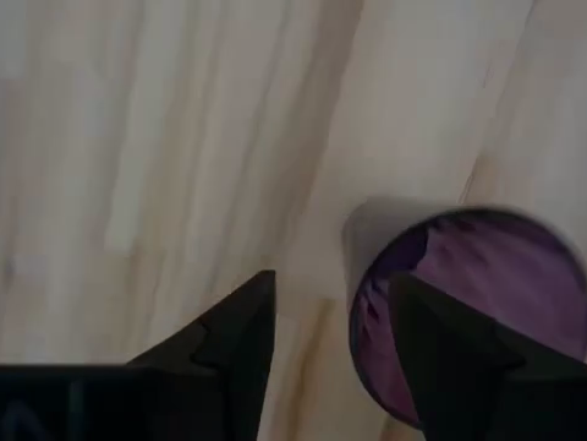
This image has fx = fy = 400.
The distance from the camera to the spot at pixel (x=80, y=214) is 0.288m.
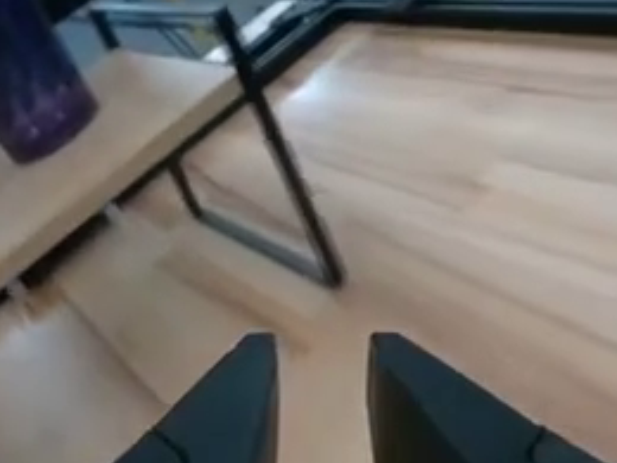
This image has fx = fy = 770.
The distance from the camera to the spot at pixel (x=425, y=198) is 0.513m.
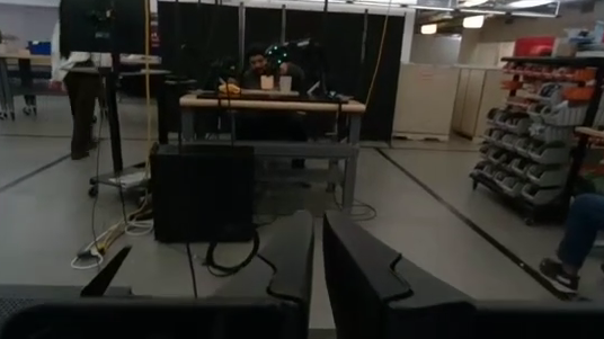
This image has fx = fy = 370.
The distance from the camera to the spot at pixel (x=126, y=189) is 2.624m.
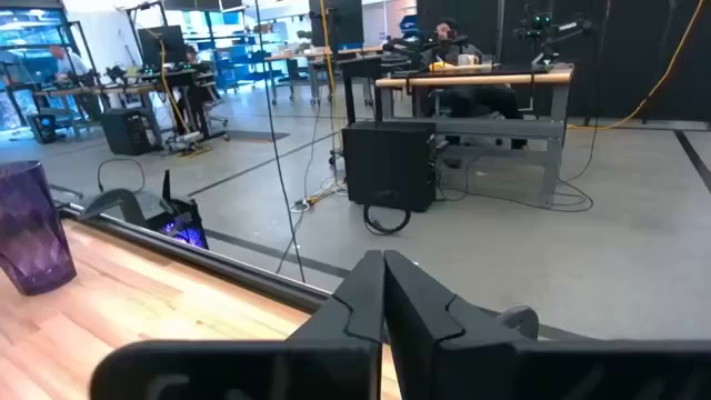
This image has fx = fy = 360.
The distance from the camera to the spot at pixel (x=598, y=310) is 1.532m.
